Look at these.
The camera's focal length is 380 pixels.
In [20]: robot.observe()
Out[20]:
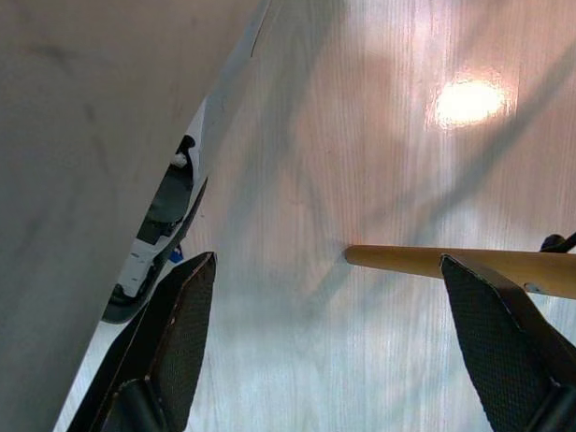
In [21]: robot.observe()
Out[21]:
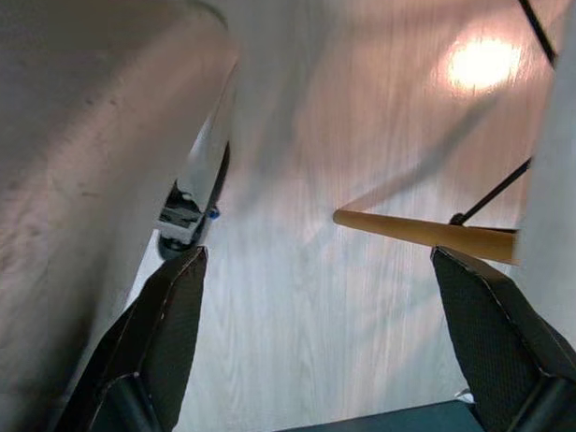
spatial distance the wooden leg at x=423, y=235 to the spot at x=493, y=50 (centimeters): 34.6
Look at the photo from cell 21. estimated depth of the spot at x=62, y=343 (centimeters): 7.7
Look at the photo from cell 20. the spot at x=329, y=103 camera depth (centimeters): 40.8
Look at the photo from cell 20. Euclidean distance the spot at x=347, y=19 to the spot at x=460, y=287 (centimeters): 37.0
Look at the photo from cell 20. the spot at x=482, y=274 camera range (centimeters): 9.3
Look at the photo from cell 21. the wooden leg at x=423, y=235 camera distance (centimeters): 39.2
